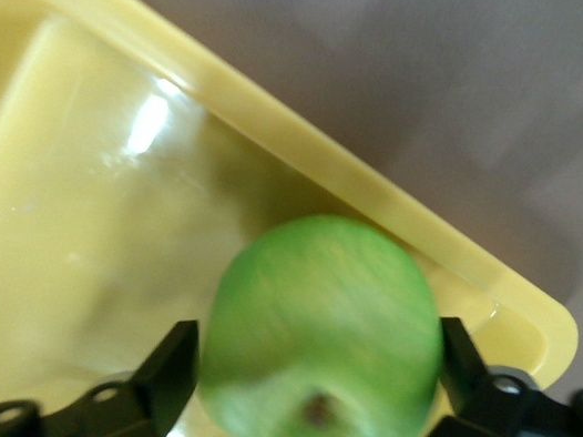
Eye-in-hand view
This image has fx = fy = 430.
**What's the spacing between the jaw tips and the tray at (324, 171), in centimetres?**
Around 7.1cm, I'd say.

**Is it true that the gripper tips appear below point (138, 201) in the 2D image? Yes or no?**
Yes.

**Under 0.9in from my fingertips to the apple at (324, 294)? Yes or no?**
no

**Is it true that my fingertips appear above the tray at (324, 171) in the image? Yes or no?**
No.

